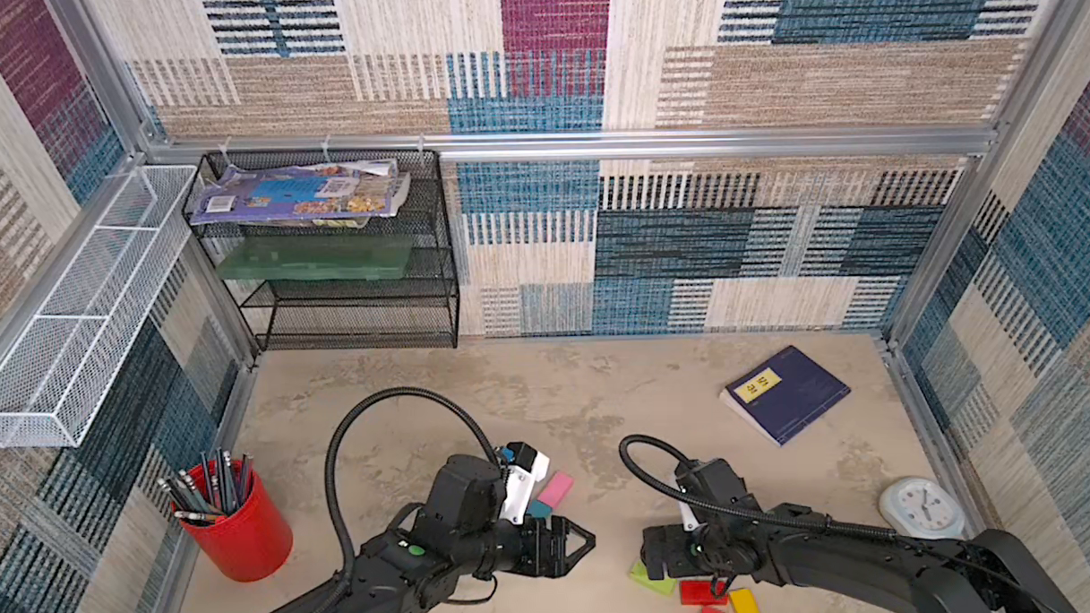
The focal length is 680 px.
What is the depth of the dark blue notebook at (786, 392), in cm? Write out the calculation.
True size: about 13.2 cm
Opposite edges: (761, 362), (811, 423)
Apparent size = sqrt((811 - 761)^2 + (423 - 362)^2) = 79 px
Depth = focal length * true size / apparent size = 680 * 13.2 / 79 = 113.6 cm
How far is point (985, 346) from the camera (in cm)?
103.6
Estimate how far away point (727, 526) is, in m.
0.743
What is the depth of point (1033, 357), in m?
0.934
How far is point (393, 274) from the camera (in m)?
0.958
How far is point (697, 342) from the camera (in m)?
1.236
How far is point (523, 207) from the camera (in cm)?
106.8
